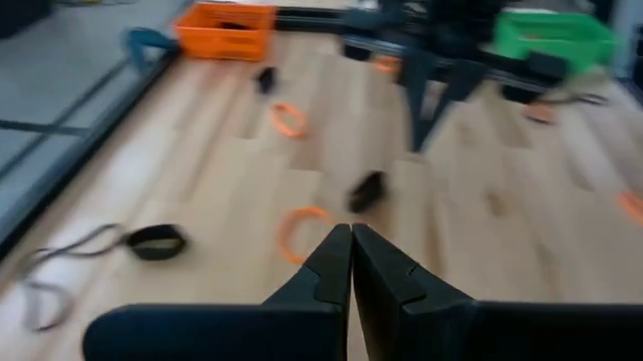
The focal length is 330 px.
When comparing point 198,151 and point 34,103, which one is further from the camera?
point 34,103

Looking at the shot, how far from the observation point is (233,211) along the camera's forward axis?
1.124 feet

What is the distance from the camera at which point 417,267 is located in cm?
7.3

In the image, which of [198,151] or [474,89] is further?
[198,151]

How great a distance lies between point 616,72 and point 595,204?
1.073ft

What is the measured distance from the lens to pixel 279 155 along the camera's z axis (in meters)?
0.399

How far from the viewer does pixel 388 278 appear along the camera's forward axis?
2.68 inches

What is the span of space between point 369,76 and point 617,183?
1.151 ft

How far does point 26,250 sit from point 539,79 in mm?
482

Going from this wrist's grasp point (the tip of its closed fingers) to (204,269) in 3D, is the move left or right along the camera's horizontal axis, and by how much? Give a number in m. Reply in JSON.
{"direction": "left", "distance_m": 0.119}

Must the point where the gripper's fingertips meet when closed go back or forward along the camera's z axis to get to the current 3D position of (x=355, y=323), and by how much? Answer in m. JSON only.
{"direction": "forward", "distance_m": 0.156}

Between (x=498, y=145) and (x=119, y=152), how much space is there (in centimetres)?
47.8

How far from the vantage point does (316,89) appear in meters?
0.499

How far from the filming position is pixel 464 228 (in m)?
0.328

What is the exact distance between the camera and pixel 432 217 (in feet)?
1.106

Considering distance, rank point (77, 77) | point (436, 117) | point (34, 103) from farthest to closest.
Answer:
point (77, 77) → point (34, 103) → point (436, 117)

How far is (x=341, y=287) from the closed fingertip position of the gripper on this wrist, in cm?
4.6

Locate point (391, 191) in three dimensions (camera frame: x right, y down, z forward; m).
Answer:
(0.075, 0.009, 0.362)

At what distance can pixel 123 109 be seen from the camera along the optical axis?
44.1 centimetres

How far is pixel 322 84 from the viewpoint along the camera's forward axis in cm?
50.8

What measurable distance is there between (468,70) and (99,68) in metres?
2.724

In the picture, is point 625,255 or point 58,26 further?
point 58,26

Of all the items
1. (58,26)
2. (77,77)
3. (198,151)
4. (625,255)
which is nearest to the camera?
(625,255)

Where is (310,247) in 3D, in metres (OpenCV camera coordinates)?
(-0.012, 0.062, 0.314)

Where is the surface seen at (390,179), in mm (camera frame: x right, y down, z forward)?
(76, -4, 373)

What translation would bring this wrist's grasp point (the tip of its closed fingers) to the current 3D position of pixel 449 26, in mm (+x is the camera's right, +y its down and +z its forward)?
(89, -143, 146)

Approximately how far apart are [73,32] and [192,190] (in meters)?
3.227
